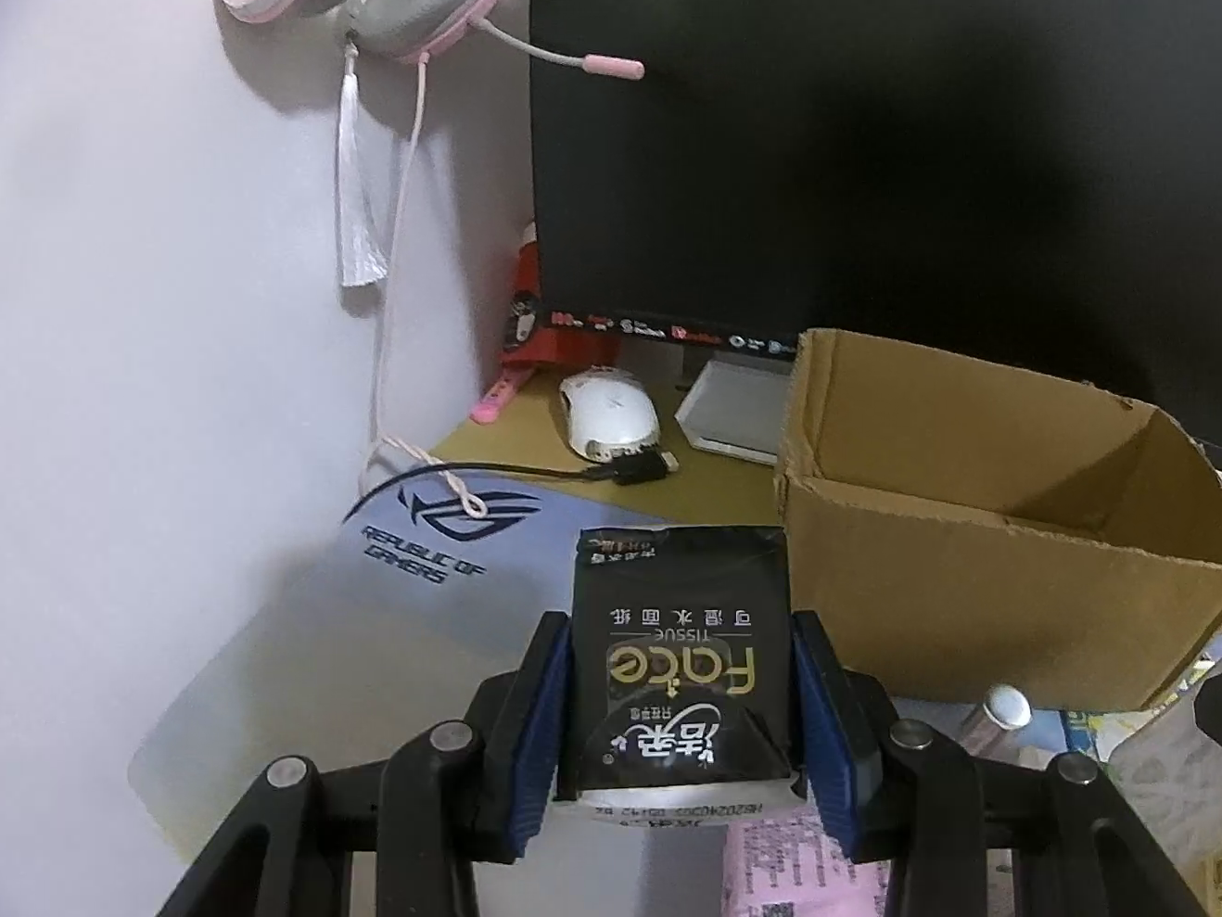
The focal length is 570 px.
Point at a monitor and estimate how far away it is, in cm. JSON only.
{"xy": [1102, 128], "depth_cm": 18.7}
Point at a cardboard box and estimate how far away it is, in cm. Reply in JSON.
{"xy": [984, 526], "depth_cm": 16.9}
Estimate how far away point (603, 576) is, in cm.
12.0
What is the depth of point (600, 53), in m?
0.236
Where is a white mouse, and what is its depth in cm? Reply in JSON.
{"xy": [613, 417], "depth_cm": 38.5}
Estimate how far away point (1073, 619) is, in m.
0.179
